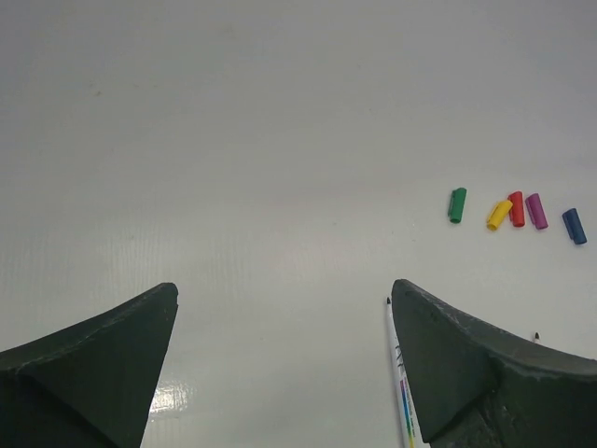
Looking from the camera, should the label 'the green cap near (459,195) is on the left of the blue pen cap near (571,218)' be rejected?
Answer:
No
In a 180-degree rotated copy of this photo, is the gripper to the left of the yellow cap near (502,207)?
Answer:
No
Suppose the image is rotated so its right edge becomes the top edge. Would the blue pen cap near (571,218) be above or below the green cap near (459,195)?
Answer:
Above
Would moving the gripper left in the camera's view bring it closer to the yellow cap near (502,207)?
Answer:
No
